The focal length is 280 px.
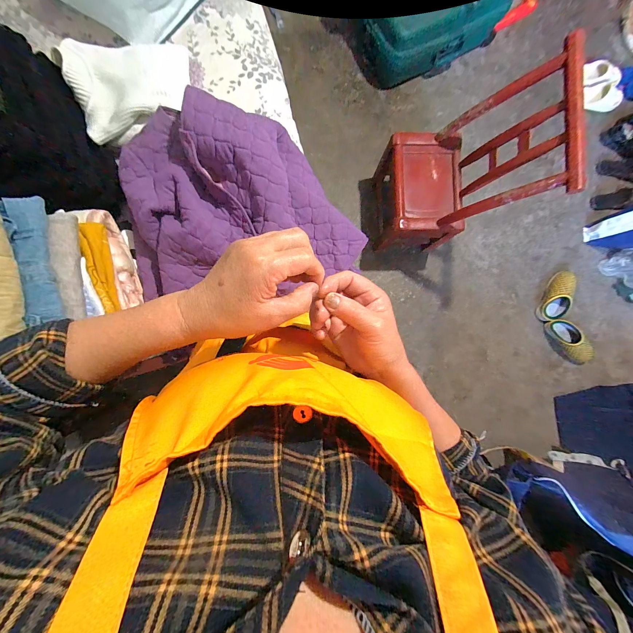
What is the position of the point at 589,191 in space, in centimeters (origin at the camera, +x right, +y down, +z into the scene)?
(134.9, -61.6, 136.5)

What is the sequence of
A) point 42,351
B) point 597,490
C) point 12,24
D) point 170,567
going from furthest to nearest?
point 597,490 > point 12,24 > point 42,351 > point 170,567

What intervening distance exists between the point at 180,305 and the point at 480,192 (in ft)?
4.81

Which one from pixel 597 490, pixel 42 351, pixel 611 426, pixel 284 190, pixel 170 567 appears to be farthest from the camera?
pixel 611 426

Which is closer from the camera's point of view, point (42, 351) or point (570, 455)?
point (42, 351)

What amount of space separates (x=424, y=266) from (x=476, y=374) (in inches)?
23.25

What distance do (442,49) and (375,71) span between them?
0.981 feet

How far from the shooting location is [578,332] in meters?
1.30

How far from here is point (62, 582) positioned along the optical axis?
0.379 feet

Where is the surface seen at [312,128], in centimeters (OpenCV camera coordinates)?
(-1.8, -90.1, 132.6)

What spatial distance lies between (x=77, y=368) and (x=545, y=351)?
5.731ft

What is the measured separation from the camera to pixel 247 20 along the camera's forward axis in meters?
0.75

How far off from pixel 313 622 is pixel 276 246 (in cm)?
23.3

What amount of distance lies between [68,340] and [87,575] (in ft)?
0.58

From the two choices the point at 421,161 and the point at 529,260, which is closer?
the point at 421,161

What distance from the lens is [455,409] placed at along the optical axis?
4.434ft

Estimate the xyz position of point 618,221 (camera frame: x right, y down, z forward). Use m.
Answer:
(1.353, -0.425, 1.239)

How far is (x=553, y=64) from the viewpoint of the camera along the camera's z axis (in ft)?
2.41

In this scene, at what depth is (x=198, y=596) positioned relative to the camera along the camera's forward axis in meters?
0.12

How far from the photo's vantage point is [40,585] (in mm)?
111

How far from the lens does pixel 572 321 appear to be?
51.50 inches

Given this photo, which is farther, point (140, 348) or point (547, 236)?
point (547, 236)

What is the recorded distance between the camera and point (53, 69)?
23.54 inches
